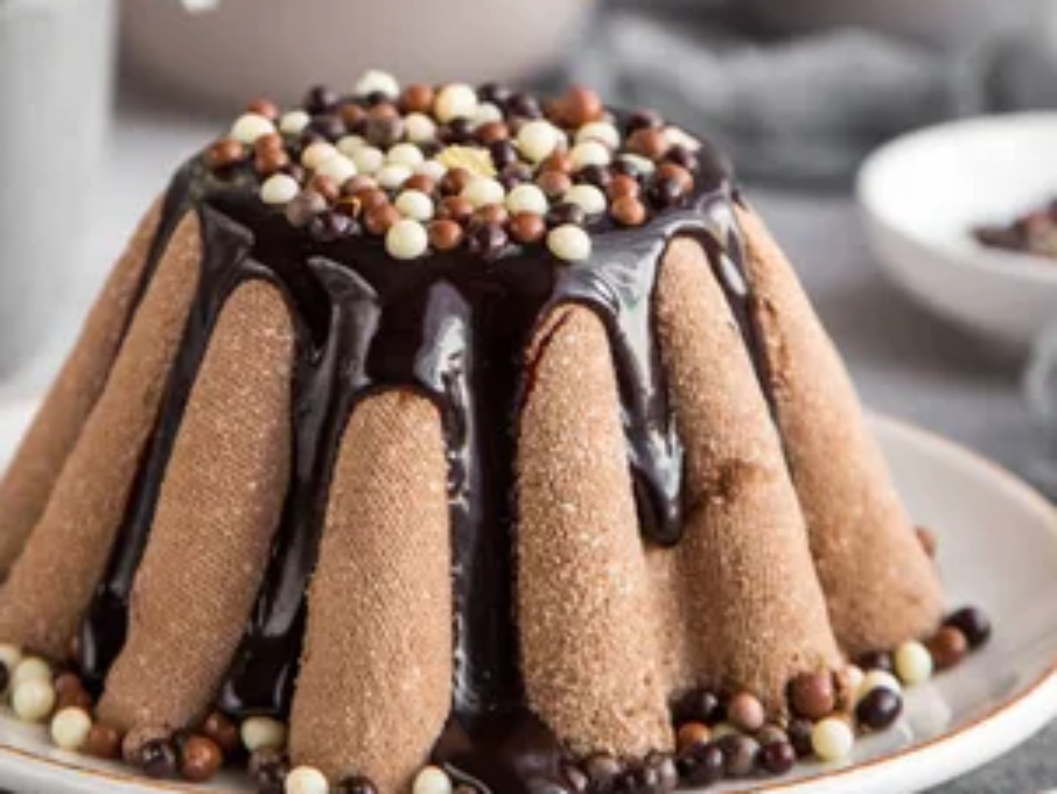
measured depth of the paskha dessert @ (453, 473):
72.6cm.
